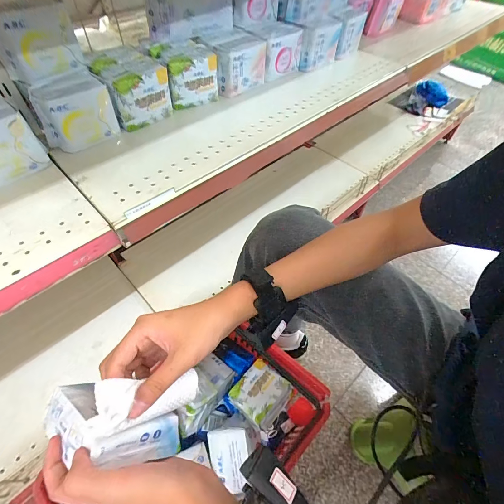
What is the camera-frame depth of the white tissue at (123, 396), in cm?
26.1
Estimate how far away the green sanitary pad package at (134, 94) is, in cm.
51.8
